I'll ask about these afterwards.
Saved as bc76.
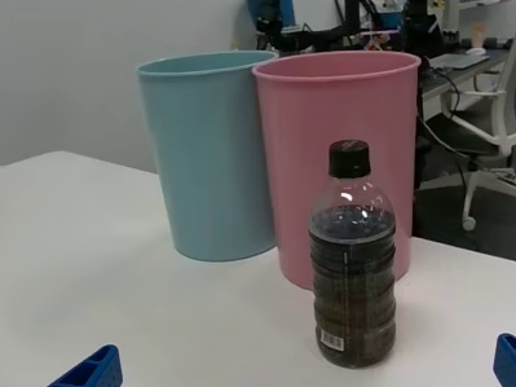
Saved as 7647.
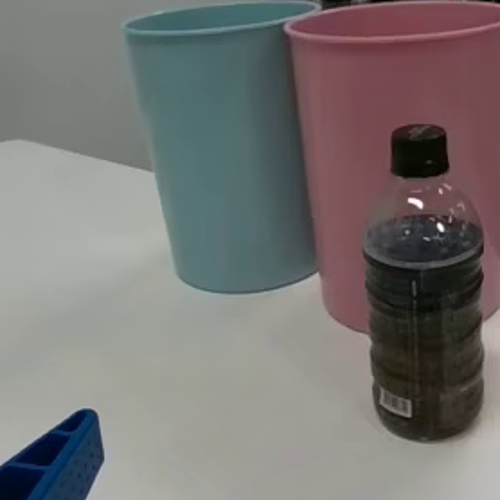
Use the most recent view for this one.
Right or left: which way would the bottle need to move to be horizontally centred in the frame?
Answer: Left
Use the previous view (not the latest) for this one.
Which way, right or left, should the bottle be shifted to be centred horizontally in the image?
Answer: Left
